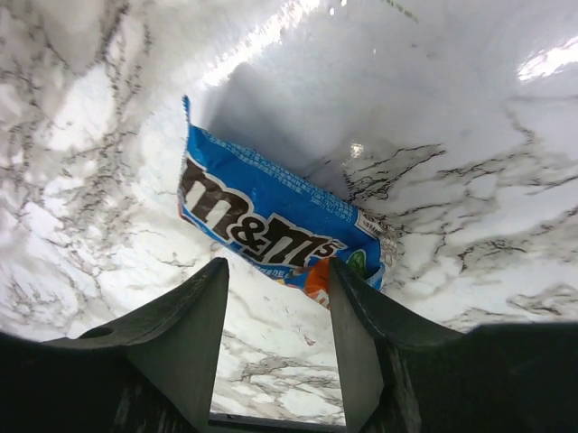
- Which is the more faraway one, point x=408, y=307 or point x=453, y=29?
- point x=408, y=307
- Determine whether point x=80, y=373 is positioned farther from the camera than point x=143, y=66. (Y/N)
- N
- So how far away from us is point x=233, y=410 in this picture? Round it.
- 14 inches
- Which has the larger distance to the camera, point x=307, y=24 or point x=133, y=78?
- point x=133, y=78
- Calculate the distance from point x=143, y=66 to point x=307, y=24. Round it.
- 3 inches
